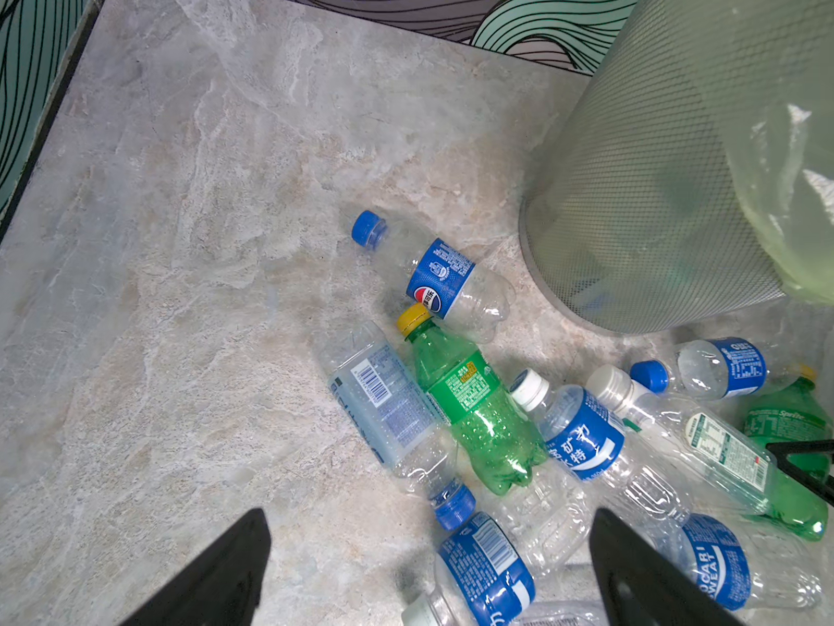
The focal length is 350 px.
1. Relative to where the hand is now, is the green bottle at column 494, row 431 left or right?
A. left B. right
B
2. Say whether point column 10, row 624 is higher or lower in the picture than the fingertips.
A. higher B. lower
B
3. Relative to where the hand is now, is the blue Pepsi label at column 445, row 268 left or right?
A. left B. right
B
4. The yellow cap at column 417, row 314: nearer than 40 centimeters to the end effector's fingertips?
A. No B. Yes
B
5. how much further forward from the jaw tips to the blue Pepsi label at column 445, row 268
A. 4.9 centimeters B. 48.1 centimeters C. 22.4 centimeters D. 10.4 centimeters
C
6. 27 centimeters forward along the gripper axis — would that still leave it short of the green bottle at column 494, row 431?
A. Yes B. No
B
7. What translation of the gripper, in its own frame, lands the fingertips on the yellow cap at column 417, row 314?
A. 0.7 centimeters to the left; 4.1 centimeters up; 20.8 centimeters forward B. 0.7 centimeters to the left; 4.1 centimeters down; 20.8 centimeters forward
B
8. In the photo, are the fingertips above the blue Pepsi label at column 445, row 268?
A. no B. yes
A
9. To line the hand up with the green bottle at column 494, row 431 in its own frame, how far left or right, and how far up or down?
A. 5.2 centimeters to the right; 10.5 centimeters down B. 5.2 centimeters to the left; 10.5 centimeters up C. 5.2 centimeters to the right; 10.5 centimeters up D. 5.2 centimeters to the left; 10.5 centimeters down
A
